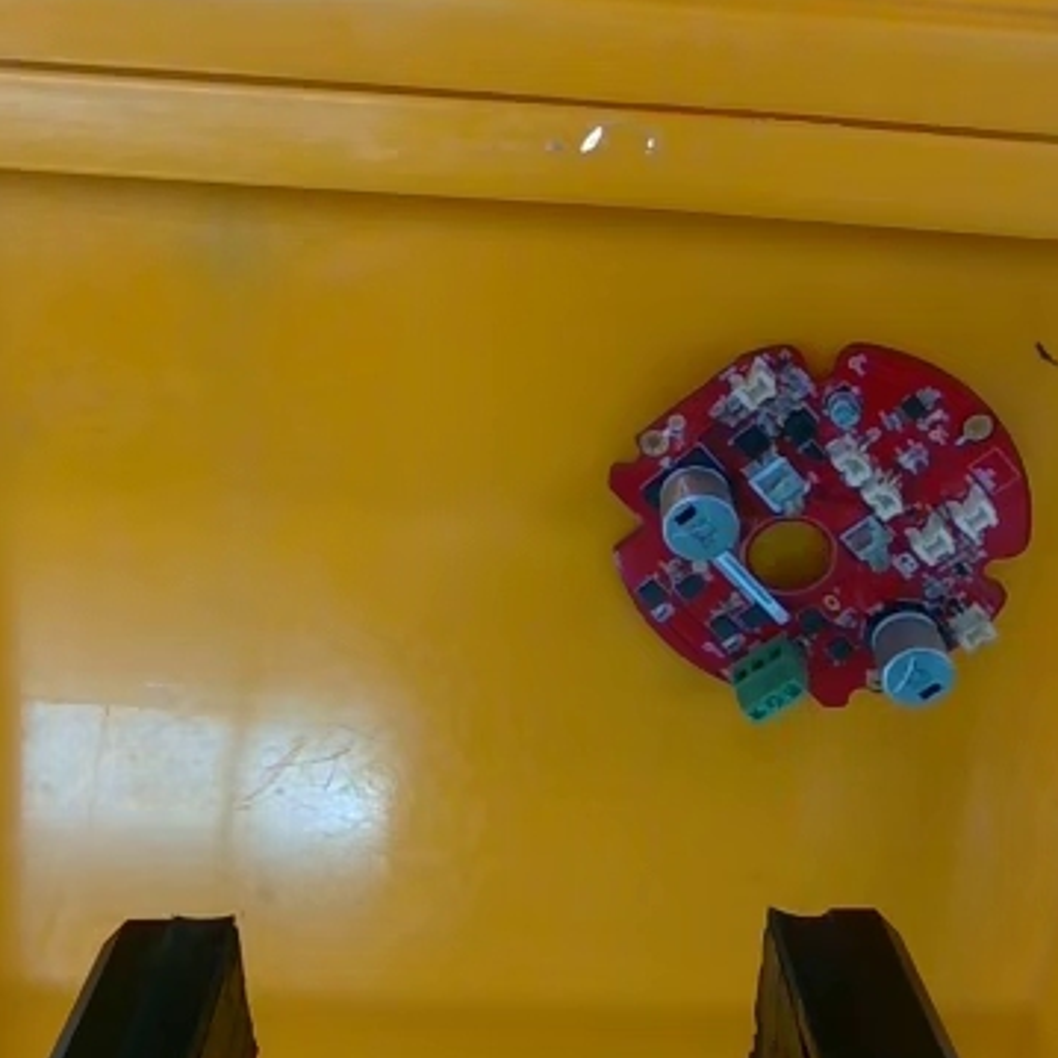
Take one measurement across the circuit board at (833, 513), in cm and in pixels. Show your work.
Actual size ≈ 9.0 cm
Edges: (636, 597), (1010, 438)
Size in pixels = √((1010 − 636)² + (597 − 438)²) = 406 px
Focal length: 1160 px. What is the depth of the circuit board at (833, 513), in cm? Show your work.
Distance = focal length × actual size / size in pixels = 1160 × 9.0 / 406 = 25.7 cm
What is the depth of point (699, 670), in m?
0.283
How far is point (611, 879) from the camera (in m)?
0.304
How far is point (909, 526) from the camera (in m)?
0.256
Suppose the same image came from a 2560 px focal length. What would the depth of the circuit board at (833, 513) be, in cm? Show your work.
Distance = focal length × actual size / size in pixels = 2560 × 9.0 / 406 = 56.7 cm
